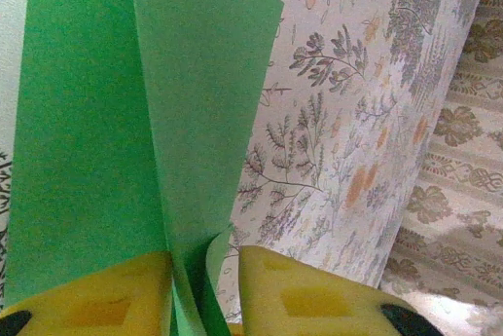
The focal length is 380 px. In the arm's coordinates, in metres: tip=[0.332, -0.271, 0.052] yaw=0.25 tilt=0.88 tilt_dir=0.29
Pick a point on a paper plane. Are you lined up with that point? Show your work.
Paper plane: at (186, 68)
Where the gripper would land if lowered vertically: (123, 216)
Offset right in the image ~ 0.029 m
Offset up in the image ~ 0.039 m
Image right, in the arm's axes = (cos(yaw), sin(yaw)) = (cos(0.25), sin(0.25)) = (0.969, 0.247)
Image up, in the arm's axes = (-sin(yaw), cos(yaw)) = (-0.247, 0.969)
Move = offset right * image right + offset up * image up = 0.029 * (0.969, 0.247) + 0.039 * (-0.247, 0.969) = (0.018, 0.045) m
New position = tip + move = (0.332, -0.271) + (0.018, 0.045) = (0.350, -0.226) m
Distance to move = sqrt(0.018**2 + 0.045**2) = 0.048 m
Lined up (within 0.02 m)? 0.048 >= 0.02, so no
